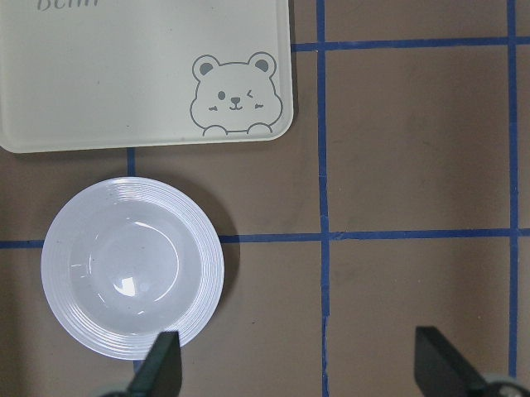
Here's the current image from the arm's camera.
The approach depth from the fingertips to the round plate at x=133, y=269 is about 32.1 centimeters.
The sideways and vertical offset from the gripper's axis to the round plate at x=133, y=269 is 18.2 centimeters left and 6.1 centimeters down.
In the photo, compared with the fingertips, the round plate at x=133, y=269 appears higher.
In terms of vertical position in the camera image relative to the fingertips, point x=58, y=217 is further up.
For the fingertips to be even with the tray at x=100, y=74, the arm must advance 33.8 centimeters.
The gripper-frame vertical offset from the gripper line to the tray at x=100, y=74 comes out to 18.4 centimeters up.
